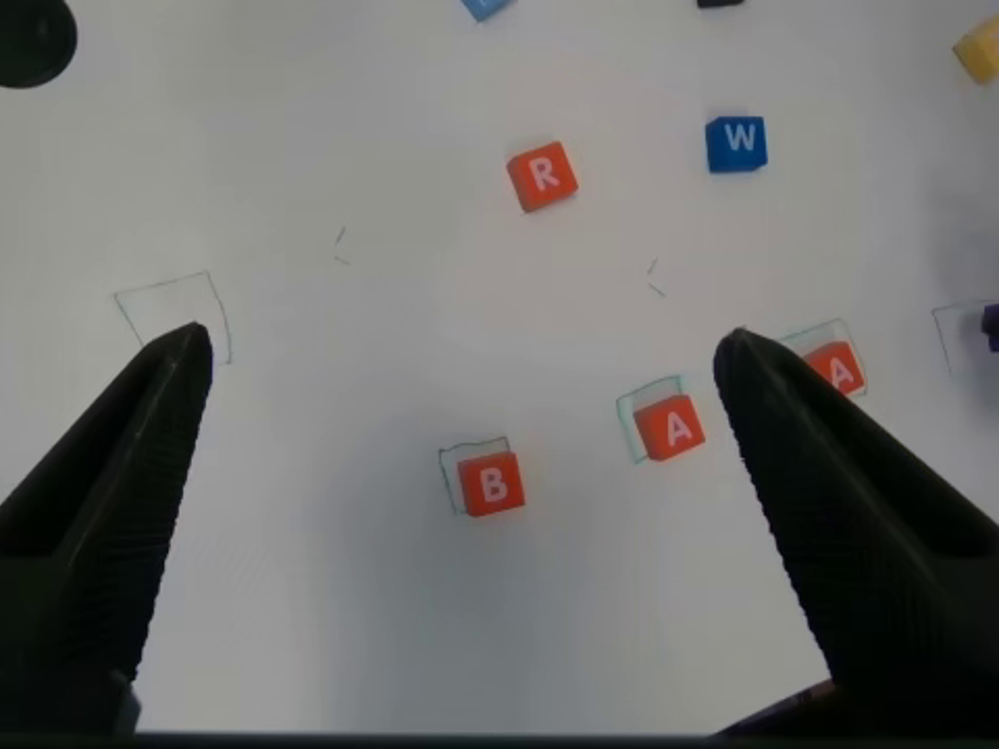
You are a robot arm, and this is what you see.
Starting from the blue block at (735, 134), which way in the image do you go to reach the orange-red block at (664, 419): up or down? Down.
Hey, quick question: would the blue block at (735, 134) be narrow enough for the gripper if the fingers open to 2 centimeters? No.
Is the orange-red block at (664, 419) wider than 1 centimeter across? Yes.
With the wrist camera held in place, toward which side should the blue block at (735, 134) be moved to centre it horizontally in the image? Left.
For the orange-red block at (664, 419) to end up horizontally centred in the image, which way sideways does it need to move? Left.
